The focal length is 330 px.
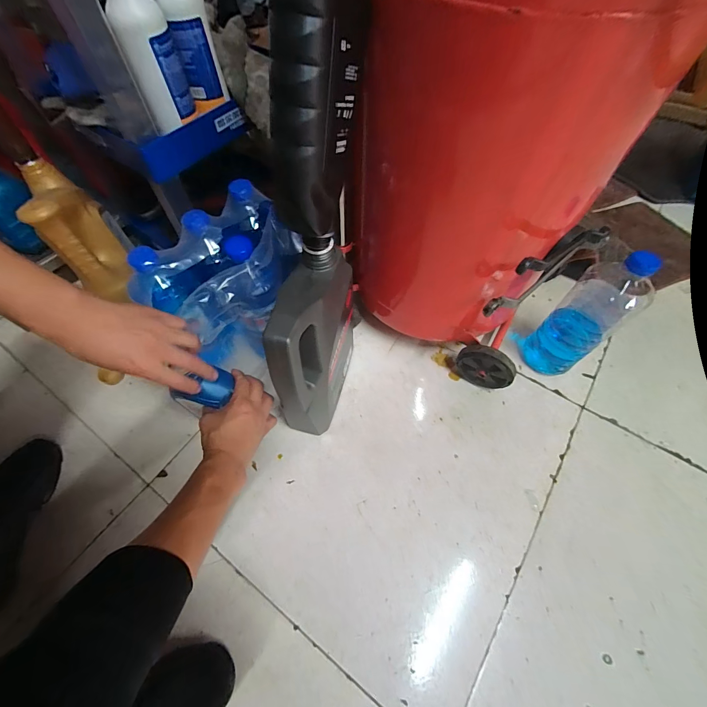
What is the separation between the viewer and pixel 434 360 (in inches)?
28.27

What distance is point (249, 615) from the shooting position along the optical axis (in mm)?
493

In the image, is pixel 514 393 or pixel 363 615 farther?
pixel 514 393

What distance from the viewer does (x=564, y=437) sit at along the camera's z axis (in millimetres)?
643

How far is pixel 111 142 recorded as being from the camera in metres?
0.512

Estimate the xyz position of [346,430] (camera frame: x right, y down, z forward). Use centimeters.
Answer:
(-1.3, 15.1, 63.4)

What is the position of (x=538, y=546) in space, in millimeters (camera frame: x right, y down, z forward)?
(313, 328, 546)

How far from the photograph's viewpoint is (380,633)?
1.582ft

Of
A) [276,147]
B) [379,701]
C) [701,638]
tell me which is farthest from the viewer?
[701,638]

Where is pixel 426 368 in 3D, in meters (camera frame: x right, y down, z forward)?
(0.157, 0.035, 0.706)

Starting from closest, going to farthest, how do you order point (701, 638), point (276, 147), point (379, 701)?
1. point (276, 147)
2. point (379, 701)
3. point (701, 638)

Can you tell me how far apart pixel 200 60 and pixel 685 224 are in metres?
1.363

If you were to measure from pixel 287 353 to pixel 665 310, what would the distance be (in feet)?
3.180

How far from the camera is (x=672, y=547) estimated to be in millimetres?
559

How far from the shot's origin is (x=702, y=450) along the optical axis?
25.45 inches

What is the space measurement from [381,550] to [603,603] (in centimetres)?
35.7

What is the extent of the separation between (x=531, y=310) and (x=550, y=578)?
0.571m

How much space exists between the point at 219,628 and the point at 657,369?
1.000m

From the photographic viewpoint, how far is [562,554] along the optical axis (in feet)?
1.768

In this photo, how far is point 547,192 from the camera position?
411 millimetres

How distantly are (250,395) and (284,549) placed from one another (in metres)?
0.269

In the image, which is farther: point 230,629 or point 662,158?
point 662,158

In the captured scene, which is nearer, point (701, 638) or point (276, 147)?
point (276, 147)
